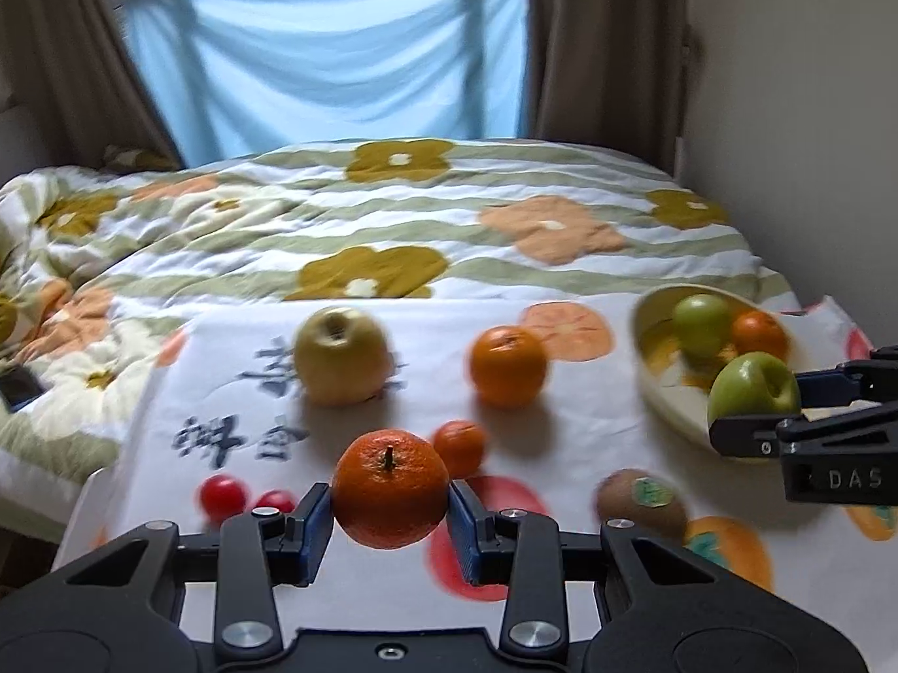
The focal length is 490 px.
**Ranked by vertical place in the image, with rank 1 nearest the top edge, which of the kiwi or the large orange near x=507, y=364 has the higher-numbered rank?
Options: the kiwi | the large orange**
the kiwi

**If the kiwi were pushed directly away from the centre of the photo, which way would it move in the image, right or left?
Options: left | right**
right

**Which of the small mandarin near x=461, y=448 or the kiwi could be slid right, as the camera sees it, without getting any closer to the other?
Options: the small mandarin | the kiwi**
the kiwi

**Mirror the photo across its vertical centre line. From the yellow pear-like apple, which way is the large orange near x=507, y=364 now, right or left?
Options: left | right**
left

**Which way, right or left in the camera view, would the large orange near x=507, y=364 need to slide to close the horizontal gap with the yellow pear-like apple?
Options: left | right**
left

